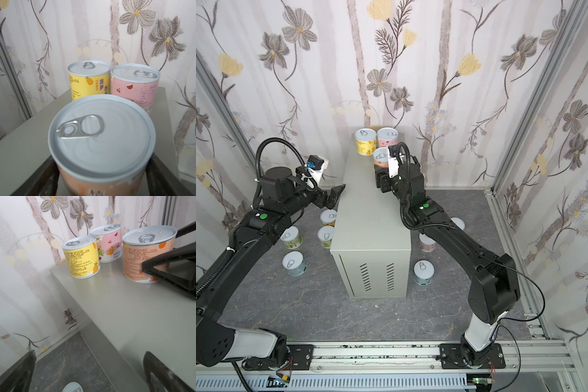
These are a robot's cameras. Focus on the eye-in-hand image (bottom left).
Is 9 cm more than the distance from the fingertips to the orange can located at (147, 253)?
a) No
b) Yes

a

